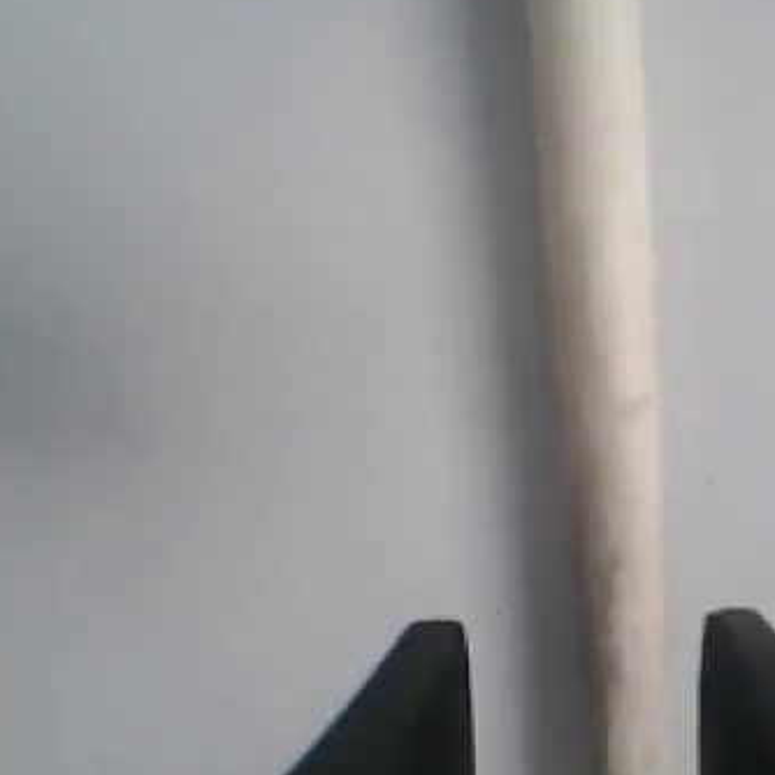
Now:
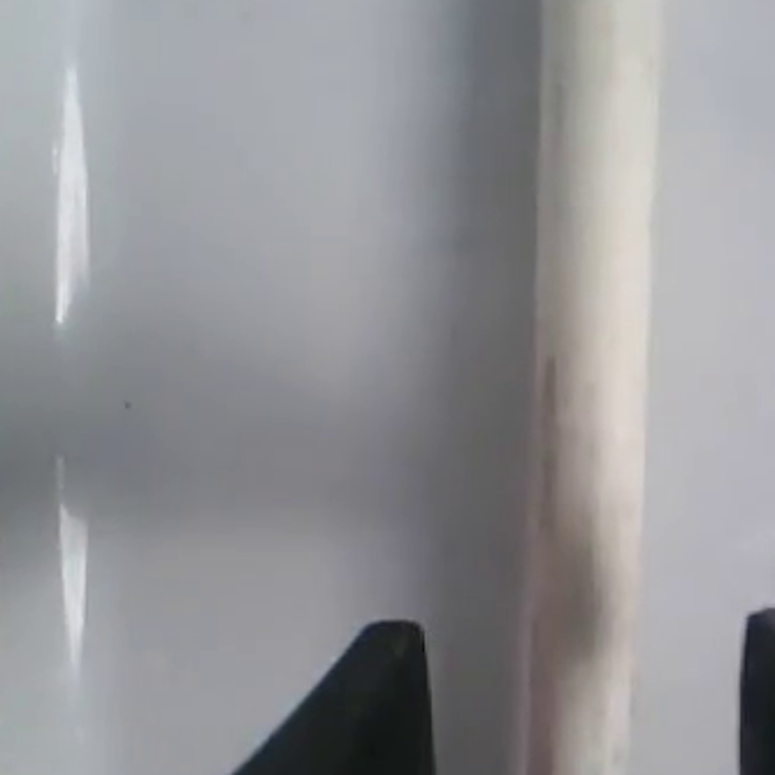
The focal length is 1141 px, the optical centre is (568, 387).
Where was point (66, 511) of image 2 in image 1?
out of view
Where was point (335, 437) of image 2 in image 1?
[58, 346]
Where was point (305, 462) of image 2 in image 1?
[35, 372]
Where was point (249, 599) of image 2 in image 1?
[8, 500]
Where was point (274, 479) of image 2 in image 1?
[10, 389]
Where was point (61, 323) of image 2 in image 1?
out of view
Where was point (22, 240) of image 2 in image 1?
out of view
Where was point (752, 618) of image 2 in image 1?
on the gripper
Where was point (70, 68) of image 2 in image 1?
out of view
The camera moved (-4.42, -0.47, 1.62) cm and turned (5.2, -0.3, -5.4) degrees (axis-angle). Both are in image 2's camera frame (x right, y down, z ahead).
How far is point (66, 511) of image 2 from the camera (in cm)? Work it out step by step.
Match in image 1: out of view, so can't triangulate
Depth: about 16.2 cm
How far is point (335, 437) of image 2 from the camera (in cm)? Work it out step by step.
Match in image 1: (58, 346)
Lens distortion: small
With the camera's turn undone = (58, 346) rotated by (-5.2, 0.3, 5.4) degrees = (67, 402)
Disparity in x = 67 - 335 = -268 px
Pixels from centre = 67 - 568 = -501 px
Depth = (focal length * move right - pixels from centre * move ahead) / disparity = (1141 * (-4.42) - (-501) * 1.62) / (-268) = (-5043.22 - (-811.62)) / (-268) = -4231.6 / (-268) = 15.8 cm
